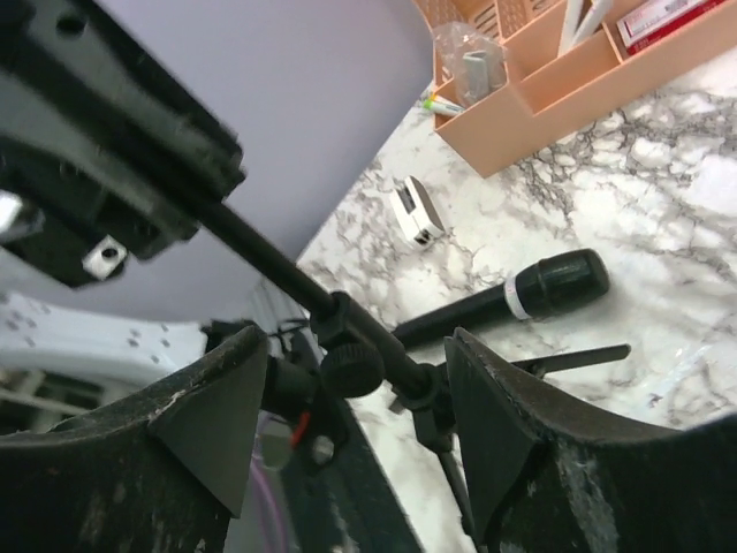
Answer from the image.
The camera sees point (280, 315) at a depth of 695 mm.
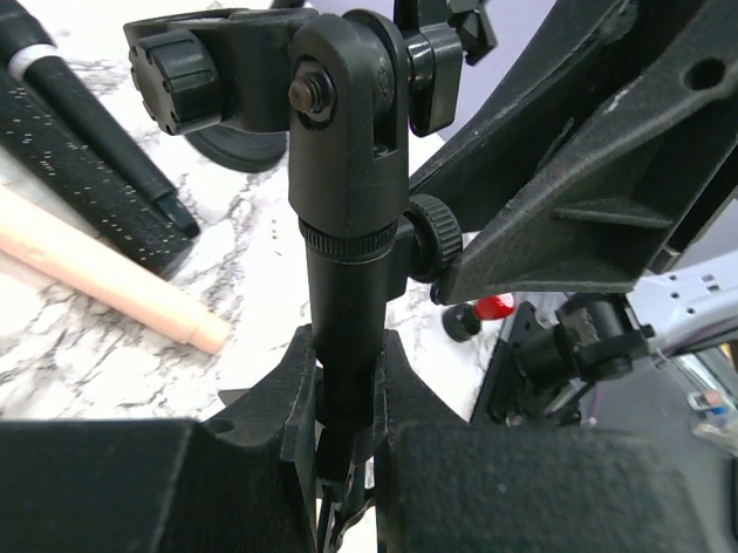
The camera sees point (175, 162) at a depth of 406 mm.
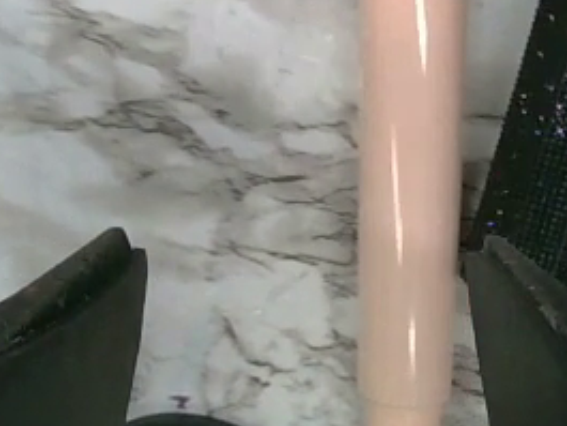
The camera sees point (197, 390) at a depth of 314 mm.
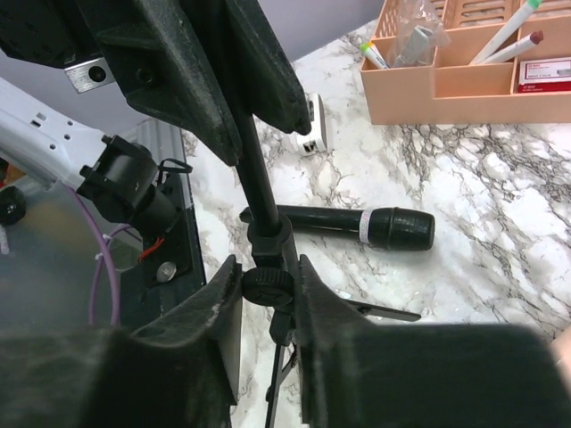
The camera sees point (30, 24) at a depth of 130 mm.
